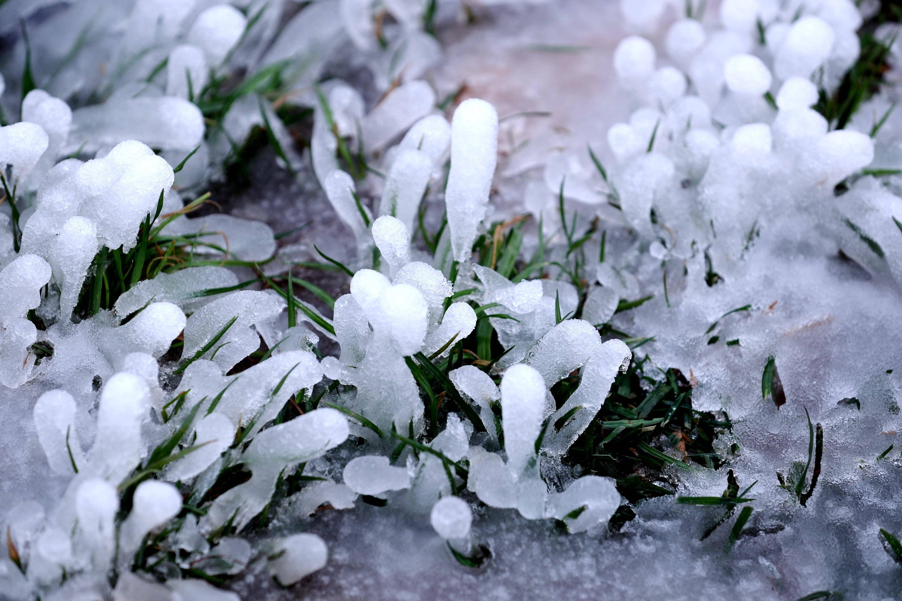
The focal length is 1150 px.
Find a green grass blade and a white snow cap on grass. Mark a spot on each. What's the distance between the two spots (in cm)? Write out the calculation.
Green grass blade: at (206, 346), depth ~ 32.8 cm
White snow cap on grass: at (470, 172), depth ~ 33.5 cm
Offset in the image plane ~ 9.1 cm
Depth offset = 33.5 - 32.8 = 0.7 cm
Total distance = sqrt(offset in the image plane**2 + depth offset**2) = sqrt(9.1**2 + 0.7**2) = 9.1 cm
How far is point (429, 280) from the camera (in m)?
0.319
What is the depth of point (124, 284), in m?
0.343
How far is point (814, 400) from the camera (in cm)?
34.0
